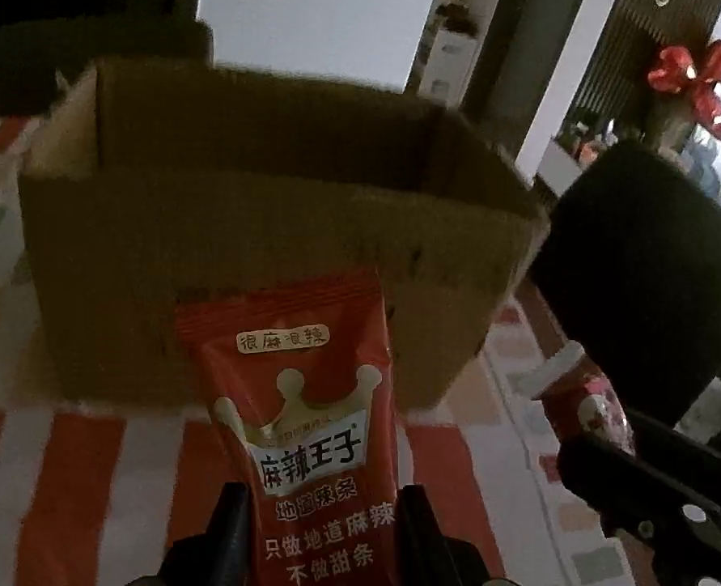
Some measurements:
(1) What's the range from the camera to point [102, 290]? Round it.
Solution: The distance between the lens and point [102, 290] is 19 centimetres.
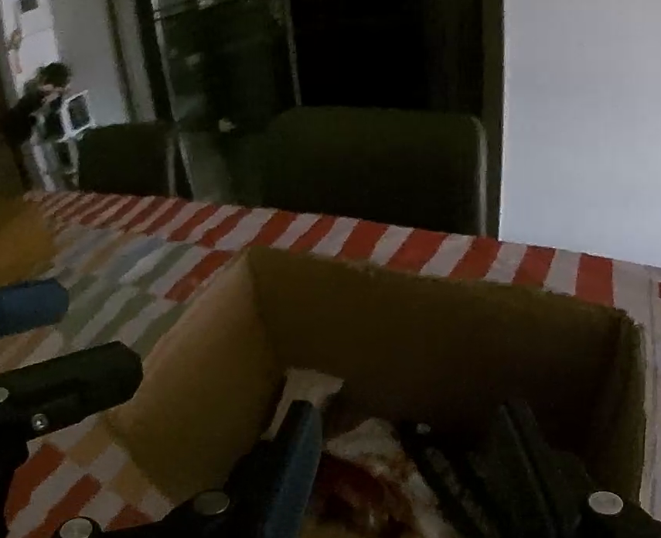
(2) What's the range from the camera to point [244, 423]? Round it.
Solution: The distance between the lens and point [244, 423] is 32 centimetres.
